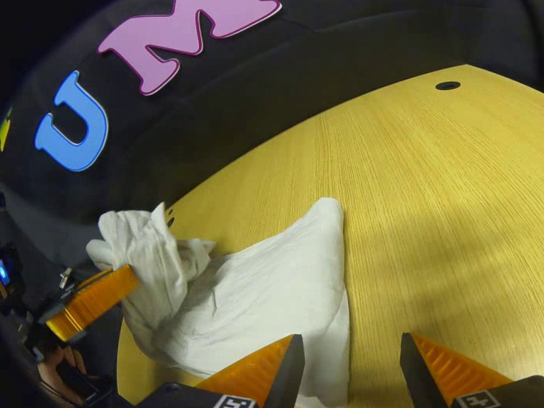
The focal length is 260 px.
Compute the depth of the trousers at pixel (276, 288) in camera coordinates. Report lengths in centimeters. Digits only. 24.3
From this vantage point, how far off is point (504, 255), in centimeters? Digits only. 12.6
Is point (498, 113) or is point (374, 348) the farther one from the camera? point (498, 113)
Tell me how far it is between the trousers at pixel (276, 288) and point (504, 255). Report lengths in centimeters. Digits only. 21.8
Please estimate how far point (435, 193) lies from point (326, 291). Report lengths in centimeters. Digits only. 15.9
